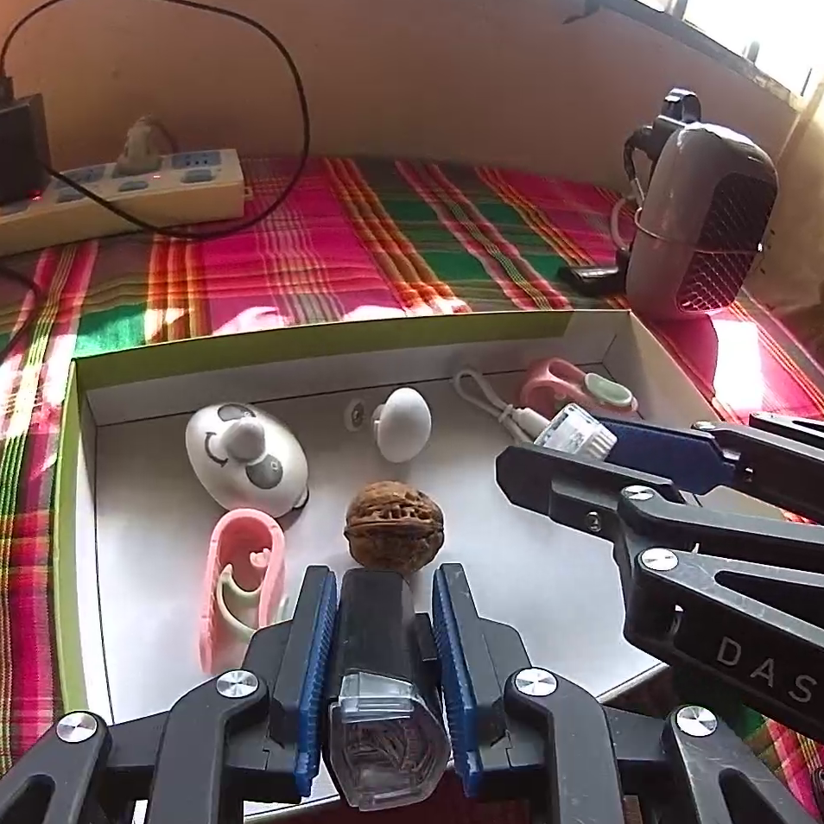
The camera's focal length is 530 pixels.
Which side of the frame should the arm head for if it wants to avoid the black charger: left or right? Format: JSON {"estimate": "right"}
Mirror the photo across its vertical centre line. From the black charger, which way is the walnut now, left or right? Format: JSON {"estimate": "left"}
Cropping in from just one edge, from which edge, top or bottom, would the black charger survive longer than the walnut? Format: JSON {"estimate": "bottom"}
